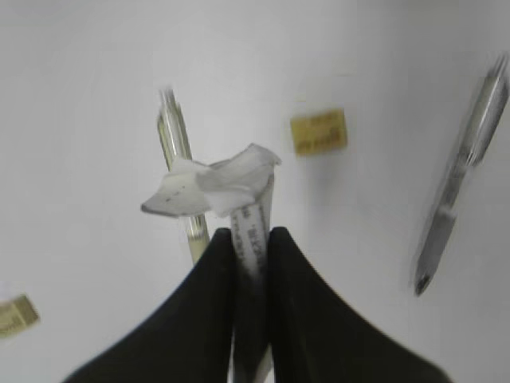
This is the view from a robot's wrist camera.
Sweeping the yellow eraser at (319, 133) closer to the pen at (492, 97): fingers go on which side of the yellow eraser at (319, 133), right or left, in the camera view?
left
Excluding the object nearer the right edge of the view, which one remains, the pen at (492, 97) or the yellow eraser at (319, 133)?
the yellow eraser
